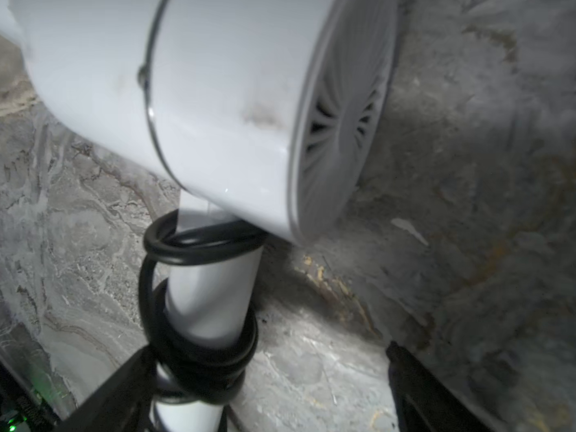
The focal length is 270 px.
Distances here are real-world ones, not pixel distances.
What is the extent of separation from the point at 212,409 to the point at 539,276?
0.12 m

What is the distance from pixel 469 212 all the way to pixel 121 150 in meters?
0.11

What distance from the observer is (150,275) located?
0.10 metres

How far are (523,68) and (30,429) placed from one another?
0.41 meters

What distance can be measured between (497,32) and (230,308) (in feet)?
0.39

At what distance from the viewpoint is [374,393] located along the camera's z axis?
113 millimetres

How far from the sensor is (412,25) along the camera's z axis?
0.10m

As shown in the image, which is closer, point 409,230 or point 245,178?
point 245,178

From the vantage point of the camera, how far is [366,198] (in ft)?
0.35

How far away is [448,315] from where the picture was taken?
0.10m

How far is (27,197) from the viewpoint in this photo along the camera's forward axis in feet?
0.74

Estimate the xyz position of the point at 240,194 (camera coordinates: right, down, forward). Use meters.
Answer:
(-0.011, -0.005, 0.060)

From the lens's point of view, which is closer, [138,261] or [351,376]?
[351,376]

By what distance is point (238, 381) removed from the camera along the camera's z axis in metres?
0.11

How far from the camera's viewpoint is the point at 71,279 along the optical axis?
20.7 cm

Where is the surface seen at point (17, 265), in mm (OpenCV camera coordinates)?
(-256, 44, 246)

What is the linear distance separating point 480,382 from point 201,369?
0.10m

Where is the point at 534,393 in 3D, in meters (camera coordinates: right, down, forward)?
(0.078, 0.052, 0.092)

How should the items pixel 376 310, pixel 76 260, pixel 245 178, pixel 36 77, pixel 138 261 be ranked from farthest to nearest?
1. pixel 76 260
2. pixel 138 261
3. pixel 376 310
4. pixel 36 77
5. pixel 245 178

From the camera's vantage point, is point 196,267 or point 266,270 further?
point 266,270

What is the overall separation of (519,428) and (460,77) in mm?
108

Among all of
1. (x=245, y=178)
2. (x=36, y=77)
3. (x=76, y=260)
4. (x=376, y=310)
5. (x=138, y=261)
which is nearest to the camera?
(x=245, y=178)

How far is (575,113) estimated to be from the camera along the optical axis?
8.1 centimetres
